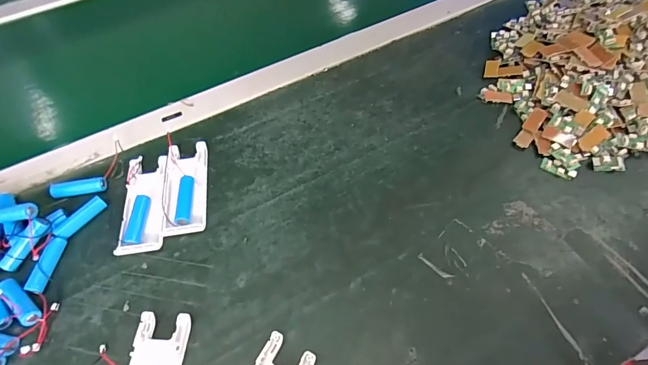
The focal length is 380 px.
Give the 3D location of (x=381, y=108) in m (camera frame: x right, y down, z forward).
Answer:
(0.067, -0.085, 0.437)

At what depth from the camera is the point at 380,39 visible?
19.86 inches

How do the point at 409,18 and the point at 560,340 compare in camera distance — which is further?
the point at 409,18

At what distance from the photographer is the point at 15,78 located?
692 mm

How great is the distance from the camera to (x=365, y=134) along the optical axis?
418mm

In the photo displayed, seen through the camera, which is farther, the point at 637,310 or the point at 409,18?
the point at 409,18

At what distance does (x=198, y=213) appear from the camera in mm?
365

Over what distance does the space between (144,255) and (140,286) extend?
0.093ft

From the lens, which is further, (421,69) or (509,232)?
(421,69)

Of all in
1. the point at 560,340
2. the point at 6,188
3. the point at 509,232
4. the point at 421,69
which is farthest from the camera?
the point at 421,69

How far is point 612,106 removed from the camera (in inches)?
15.65

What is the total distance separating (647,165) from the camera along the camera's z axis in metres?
0.38

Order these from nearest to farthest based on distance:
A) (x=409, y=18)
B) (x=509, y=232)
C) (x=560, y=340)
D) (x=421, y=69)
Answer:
(x=560, y=340)
(x=509, y=232)
(x=421, y=69)
(x=409, y=18)

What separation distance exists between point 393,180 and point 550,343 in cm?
18.8

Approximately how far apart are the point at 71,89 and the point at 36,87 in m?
0.06

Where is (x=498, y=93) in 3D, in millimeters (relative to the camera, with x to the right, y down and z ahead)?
(203, -103, 437)

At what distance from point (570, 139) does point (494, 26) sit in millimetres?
203

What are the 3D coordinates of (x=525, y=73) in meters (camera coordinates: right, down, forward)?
(0.237, -0.128, 0.444)

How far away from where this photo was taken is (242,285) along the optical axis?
12.95 inches

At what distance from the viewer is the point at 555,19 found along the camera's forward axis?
0.47m

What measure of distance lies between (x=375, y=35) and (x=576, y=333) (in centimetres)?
40.3

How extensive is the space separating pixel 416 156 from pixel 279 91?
0.18 meters

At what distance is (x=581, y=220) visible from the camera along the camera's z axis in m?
0.35
